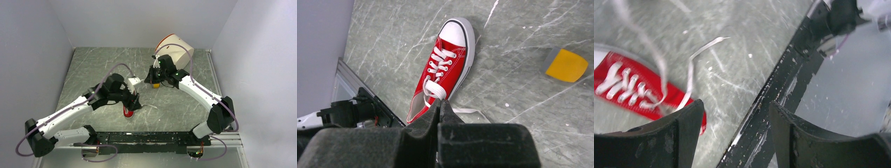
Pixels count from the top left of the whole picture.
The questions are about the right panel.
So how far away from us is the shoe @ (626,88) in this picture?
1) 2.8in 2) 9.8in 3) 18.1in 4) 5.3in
2) 9.8in
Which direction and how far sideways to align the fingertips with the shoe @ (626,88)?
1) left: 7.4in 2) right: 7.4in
1) left: 7.4in
